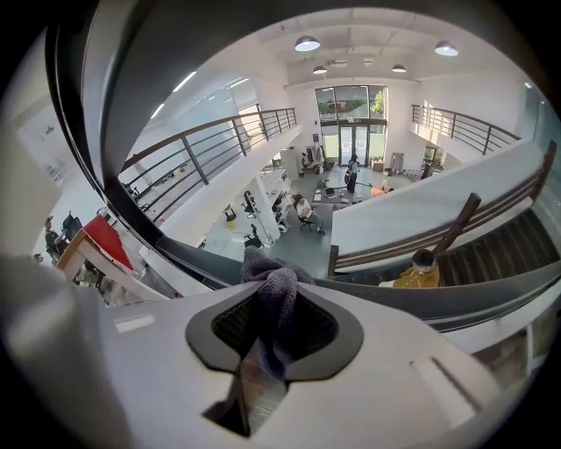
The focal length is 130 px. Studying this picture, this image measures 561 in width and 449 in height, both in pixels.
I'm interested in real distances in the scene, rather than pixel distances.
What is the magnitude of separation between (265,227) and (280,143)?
2792 millimetres

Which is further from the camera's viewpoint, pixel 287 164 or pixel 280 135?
pixel 287 164

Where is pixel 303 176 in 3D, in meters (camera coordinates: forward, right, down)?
(7.182, 1.417, -2.416)

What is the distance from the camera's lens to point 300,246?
13.229 ft

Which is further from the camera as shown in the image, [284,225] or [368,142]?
[368,142]

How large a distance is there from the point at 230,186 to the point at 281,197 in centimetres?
278.8

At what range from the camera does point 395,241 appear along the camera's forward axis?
167.9 cm

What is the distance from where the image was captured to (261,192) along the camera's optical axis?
10.618 ft

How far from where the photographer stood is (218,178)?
2125mm

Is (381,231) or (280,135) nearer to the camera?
(381,231)

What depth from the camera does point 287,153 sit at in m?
6.879

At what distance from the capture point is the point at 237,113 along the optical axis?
3.849 meters

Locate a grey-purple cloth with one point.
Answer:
(273, 284)

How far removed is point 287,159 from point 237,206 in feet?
12.440

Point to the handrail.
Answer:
[455, 298]

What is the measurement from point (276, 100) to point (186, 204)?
5180 mm

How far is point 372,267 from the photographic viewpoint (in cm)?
221.0

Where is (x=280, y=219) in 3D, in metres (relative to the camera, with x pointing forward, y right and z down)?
(4.510, 0.085, -0.005)

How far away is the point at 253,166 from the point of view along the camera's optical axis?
2.752 meters
